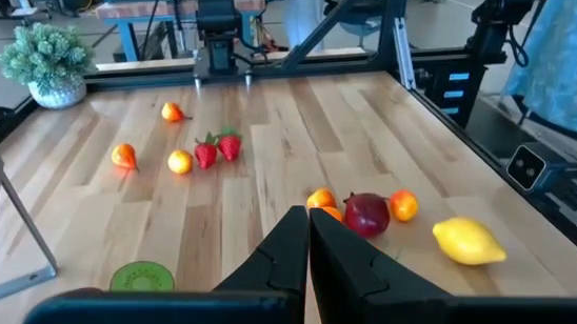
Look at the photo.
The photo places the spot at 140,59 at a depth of 176.1 cm.
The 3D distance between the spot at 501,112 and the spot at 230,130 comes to 255.9 cm.
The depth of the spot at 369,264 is 6.9 cm.
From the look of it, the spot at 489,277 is 32.4 cm from the camera.
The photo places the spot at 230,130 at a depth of 50.9 cm.
